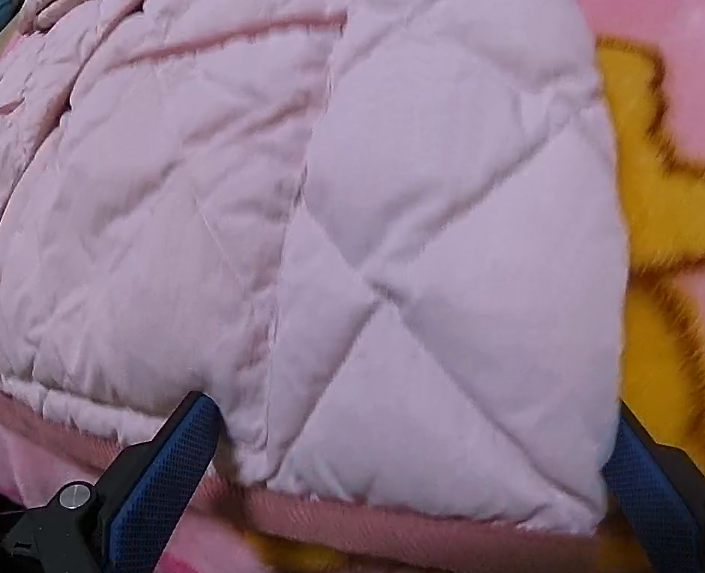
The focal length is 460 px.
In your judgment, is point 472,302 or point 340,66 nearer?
point 472,302

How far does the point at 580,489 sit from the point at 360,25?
161 mm

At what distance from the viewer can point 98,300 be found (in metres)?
0.130

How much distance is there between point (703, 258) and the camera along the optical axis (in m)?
0.108

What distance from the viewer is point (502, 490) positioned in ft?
0.258

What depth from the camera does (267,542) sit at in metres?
0.128

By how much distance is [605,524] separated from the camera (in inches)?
3.47

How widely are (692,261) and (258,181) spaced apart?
5.12 inches

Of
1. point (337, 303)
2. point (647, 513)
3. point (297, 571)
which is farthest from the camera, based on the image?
point (297, 571)

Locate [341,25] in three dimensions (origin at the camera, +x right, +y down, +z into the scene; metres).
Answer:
(-0.007, -0.099, 0.155)

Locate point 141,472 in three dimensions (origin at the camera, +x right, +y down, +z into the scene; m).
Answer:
(-0.044, 0.038, 0.081)

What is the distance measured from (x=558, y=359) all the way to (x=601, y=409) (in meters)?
0.014

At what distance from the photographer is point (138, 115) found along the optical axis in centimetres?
15.9

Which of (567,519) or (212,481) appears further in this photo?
(212,481)

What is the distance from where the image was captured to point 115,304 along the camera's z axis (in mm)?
127

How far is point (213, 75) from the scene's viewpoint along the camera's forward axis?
0.157m

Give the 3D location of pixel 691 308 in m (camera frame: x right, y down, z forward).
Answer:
(0.095, 0.007, 0.104)

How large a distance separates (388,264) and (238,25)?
0.480 feet

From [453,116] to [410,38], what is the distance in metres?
0.045

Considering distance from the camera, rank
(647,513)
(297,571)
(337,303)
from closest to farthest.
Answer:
(647,513) < (337,303) < (297,571)

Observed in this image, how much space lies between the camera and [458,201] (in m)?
0.101

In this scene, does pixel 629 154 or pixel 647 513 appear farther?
pixel 629 154

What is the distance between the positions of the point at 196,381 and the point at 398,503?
60 millimetres
